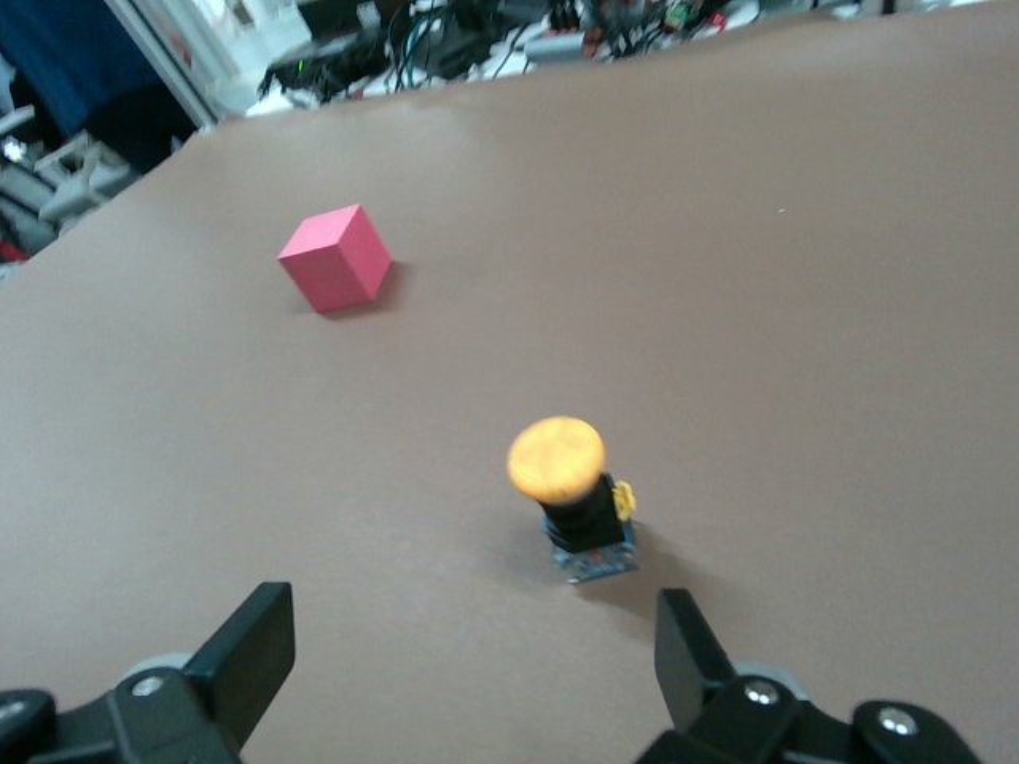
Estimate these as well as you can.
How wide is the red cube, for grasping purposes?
3.1 inches

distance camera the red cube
19.3 inches

